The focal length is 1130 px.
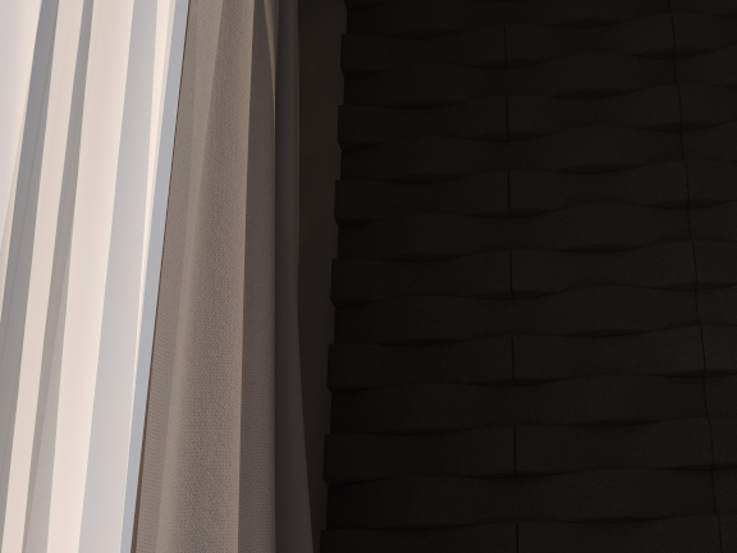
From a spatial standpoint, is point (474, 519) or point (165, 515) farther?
point (474, 519)

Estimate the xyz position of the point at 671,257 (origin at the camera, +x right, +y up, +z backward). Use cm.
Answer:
(66, 4, -238)

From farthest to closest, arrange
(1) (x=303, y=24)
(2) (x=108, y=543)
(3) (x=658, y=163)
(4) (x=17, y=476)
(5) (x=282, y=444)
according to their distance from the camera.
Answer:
(1) (x=303, y=24), (3) (x=658, y=163), (5) (x=282, y=444), (2) (x=108, y=543), (4) (x=17, y=476)

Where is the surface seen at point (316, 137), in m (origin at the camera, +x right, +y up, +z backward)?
(-0.12, 0.34, -2.77)

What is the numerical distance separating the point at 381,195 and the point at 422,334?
369 mm

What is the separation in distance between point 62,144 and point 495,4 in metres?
1.89

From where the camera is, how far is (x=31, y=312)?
1002 millimetres

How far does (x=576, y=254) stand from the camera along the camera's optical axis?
2457 millimetres

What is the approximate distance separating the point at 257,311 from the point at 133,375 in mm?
389

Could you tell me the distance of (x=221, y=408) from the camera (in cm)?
161

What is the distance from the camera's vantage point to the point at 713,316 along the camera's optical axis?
2348mm

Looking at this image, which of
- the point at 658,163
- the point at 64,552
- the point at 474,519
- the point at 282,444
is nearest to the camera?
the point at 64,552

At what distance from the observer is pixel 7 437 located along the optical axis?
0.96m

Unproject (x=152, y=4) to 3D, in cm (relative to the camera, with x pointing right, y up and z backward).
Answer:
(-27, 34, -147)

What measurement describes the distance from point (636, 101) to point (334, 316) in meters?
0.86

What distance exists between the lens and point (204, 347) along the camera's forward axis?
1.63 meters

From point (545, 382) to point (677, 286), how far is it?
14.0 inches

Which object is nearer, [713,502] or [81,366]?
[81,366]

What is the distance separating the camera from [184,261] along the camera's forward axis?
1.57 meters

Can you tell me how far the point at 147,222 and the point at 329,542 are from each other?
1.06m

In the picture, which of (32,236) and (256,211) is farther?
(256,211)

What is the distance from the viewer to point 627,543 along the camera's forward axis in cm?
220

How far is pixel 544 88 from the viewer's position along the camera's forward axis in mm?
2628
